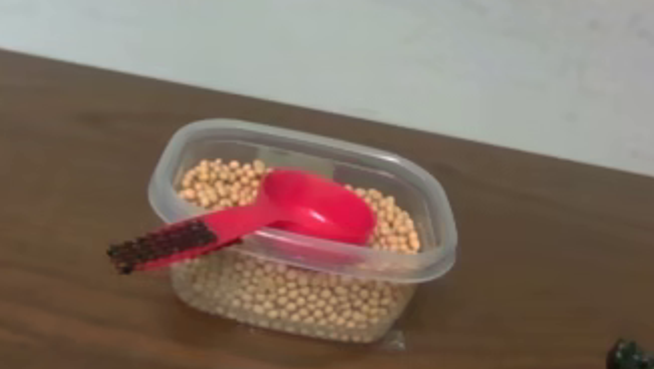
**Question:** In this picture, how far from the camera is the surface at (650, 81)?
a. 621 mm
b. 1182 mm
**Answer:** a.

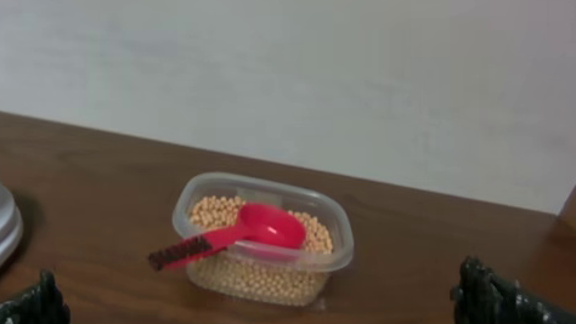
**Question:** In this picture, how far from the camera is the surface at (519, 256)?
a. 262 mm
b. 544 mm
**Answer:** b.

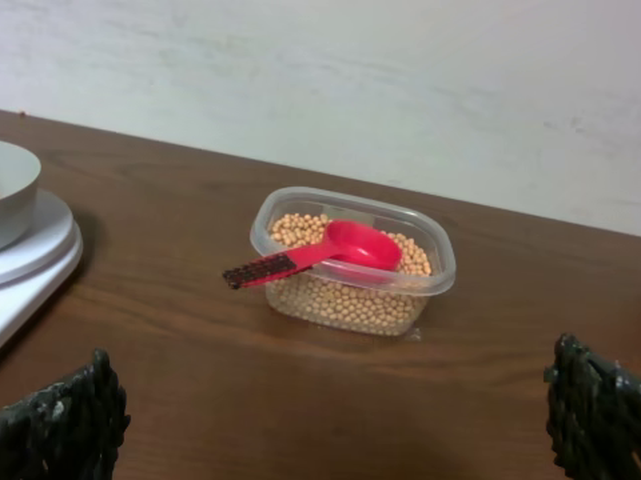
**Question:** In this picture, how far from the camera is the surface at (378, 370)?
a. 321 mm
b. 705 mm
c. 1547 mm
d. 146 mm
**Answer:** a.

